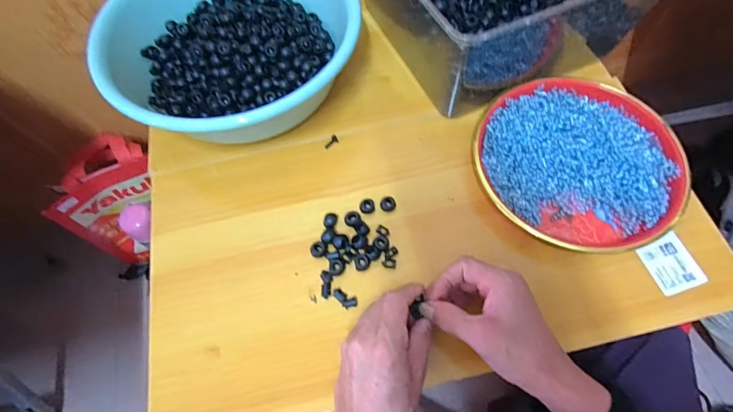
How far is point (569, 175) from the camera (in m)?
0.42
